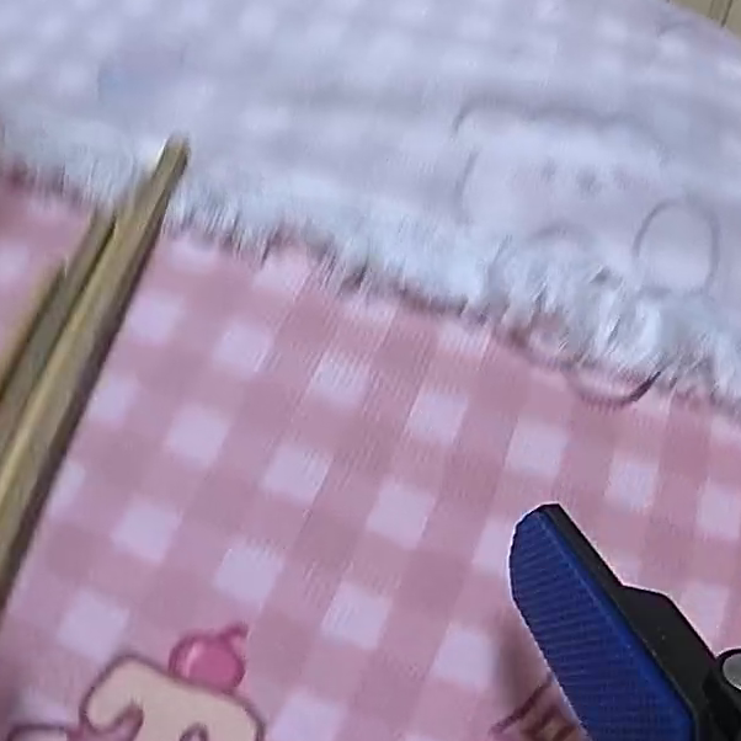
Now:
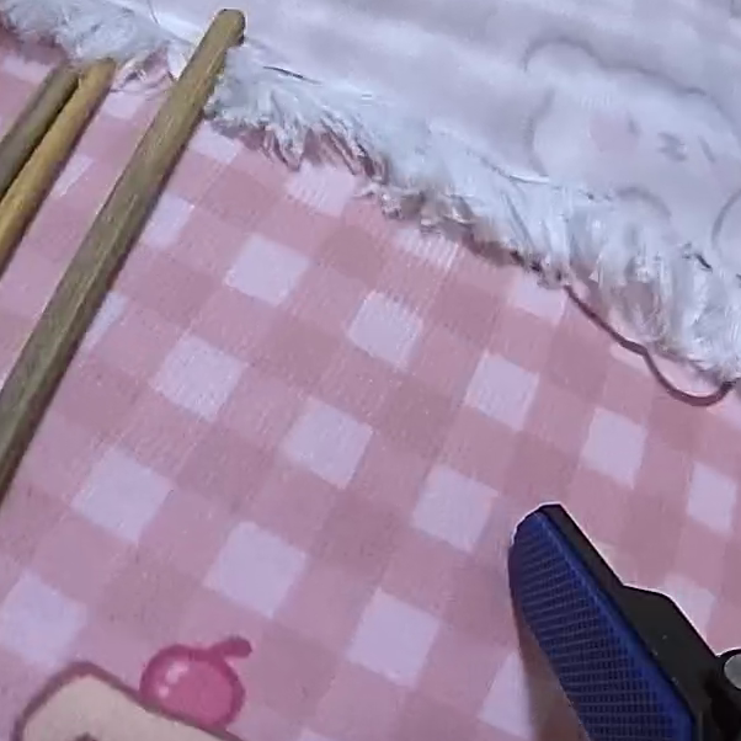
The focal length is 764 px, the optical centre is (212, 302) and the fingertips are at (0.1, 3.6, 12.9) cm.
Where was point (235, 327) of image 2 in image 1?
[222, 393]
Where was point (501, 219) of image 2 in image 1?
[425, 278]
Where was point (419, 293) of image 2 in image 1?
[365, 347]
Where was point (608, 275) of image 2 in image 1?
[520, 309]
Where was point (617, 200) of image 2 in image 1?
[535, 239]
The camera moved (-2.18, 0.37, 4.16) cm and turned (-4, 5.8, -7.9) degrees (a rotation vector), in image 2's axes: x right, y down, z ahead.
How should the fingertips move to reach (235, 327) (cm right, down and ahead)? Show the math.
In image 1: (222, 393)
Lens distortion: small
Without the rotation = (222, 393) rotated by (4, -5.8, 7.9) degrees = (136, 335)
Parallax in x = 136 - 235 = -99 px
Pixels from centre = 136 - 212 = -76 px
Depth = (focal length * move right - pixels from centre * move ahead) / parallax = (764 * (-2.18) - (-76) * 4.16) / (-99) = (-1665.52 - (-316.16)) / (-99) = -1349.36 / (-99) = 13.6 cm
Right of the camera = (x - centre x) * depth / focal length = (235 - 212) * 13.6 / 764 = 0.4 cm
Down from the camera = (y - centre y) * depth / focal length = (327 - 302) * 13.6 / 764 = 0.4 cm
From the fingertips = (right, down, depth) - fingertips = (0.4, 0.4, 13.6) - (0.1, 3.6, 12.9) = (0.3, -3.2, 0.7) cm
If I closed now, would that point be between the fingertips? no
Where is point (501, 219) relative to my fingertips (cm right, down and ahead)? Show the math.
In image 1: (425, 278)
Lens distortion: large, but it mostly cancels out here
Without the rotation = (425, 278) rotated by (4, -5.8, 7.9) degrees = (349, 249)
Parallax in x = 349 - 501 = -152 px
Pixels from centre = 349 - 212 = 137 px
Depth = (focal length * move right - pixels from centre * move ahead) / parallax = (764 * (-2.18) - 137 * 4.16) / (-152) = (-1665.52 - 569.92) / (-152) = -2235.44 / (-152) = 14.7 cm
Right of the camera ~ 5.9 cm
Down from the camera ~ -1.7 cm
From the fingertips = (right, down, depth) - fingertips = (5.9, -1.7, 14.7) - (0.1, 3.6, 12.9) = (5.8, -5.3, 1.8) cm
If I closed now, would that point be between the fingertips? no
